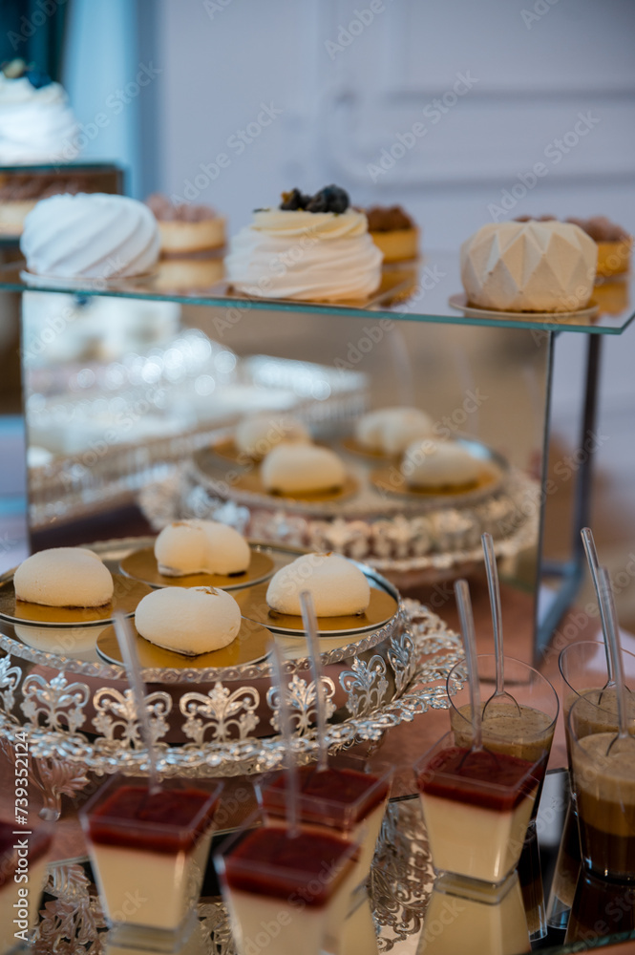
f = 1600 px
What's the distance from my viewpoint to the mini tart at x=192, y=234? Tell me briefly.
Answer:
100.6 centimetres from the camera.
Distance of the mini tart at x=192, y=234 relative to the white domed mousse cake at x=90, y=237? Tell me briefly.
Answer:
Best guess: 12.6 centimetres.
What's the camera's distance to the geometric dome dessert at x=529, y=266? Tell me briefly.
Answer:
Around 81.8 centimetres.
Quick check: how far is the geometric dome dessert at x=529, y=266 from the round mousse cake at x=306, y=250? Tell me briefly.
Answer:
It's about 12.0 centimetres.
